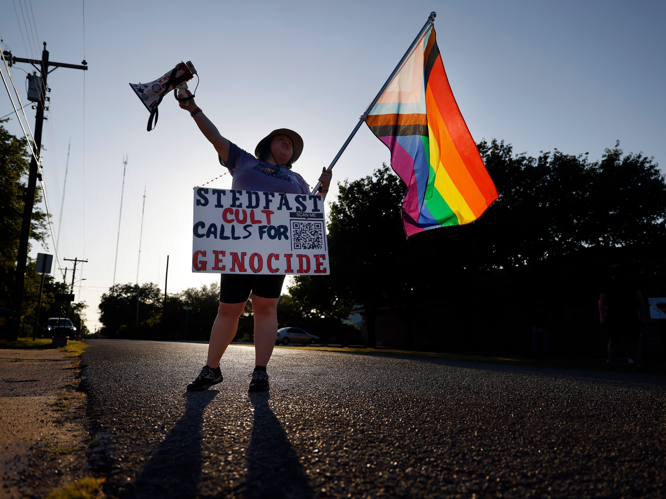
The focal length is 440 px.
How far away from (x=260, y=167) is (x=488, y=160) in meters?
21.1

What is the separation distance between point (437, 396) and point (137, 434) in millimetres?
1803

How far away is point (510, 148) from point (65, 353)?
71.1 ft

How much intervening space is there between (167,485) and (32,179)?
65.0 feet

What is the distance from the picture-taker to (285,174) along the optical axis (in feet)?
12.1

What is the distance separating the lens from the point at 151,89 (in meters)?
3.42

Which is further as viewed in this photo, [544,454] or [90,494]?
[544,454]

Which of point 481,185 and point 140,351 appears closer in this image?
point 481,185

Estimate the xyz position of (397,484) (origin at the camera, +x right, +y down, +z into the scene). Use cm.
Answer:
(19, 70, 130)

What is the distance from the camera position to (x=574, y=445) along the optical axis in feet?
5.55

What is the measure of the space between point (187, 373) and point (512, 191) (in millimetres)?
21228

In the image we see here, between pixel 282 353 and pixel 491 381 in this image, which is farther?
pixel 282 353

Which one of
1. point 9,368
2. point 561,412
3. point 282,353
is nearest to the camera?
point 561,412

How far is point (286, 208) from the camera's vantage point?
350 centimetres

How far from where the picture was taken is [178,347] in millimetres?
11671

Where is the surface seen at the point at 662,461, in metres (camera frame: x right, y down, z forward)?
(1.14, 0.74, 1.50)

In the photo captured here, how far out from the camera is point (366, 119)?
495 centimetres

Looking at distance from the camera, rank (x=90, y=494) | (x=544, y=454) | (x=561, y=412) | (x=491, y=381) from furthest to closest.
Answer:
(x=491, y=381) > (x=561, y=412) > (x=544, y=454) > (x=90, y=494)

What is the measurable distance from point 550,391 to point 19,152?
2562 cm

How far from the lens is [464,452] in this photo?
1.61 meters

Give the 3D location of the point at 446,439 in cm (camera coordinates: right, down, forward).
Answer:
(46, 78, 178)

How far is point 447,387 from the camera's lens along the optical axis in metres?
3.31

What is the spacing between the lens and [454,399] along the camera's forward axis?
2.73 metres
